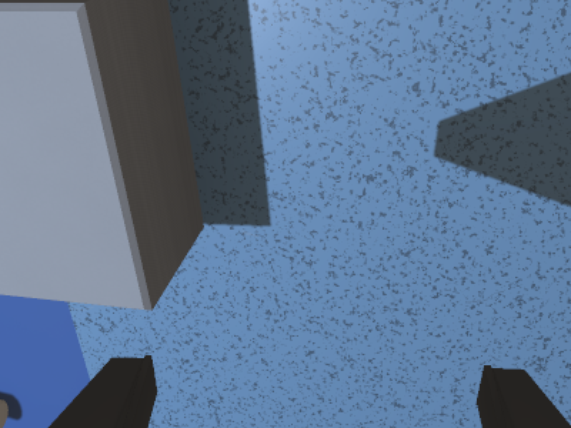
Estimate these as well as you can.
How much farther than the block near column 59, row 124 is the spot at pixel column 189, row 331 from the camera? Say it as you would aloud.
four inches

The spot at pixel column 2, row 140 further away than the spot at pixel column 42, row 291?
no

Tell me the distance from the camera to the spot at pixel column 251, row 427. Say it as you would aloud.
eleven inches

